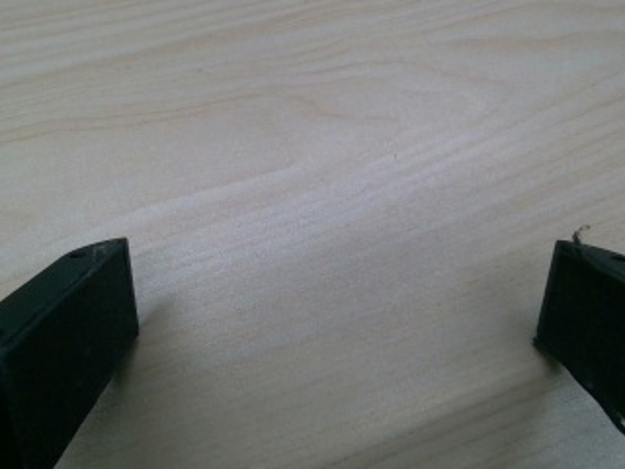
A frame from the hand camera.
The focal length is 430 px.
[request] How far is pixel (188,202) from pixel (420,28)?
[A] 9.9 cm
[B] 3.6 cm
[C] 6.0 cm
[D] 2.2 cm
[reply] [A] 9.9 cm
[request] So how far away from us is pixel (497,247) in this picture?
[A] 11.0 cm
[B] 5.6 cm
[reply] [A] 11.0 cm
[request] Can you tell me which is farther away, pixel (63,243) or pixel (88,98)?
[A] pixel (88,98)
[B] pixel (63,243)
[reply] [A] pixel (88,98)
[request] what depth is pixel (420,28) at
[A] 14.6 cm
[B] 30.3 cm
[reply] [A] 14.6 cm
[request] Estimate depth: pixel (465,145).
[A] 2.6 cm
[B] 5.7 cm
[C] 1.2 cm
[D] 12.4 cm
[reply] [D] 12.4 cm
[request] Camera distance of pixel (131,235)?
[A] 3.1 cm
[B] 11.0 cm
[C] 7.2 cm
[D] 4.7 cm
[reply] [B] 11.0 cm
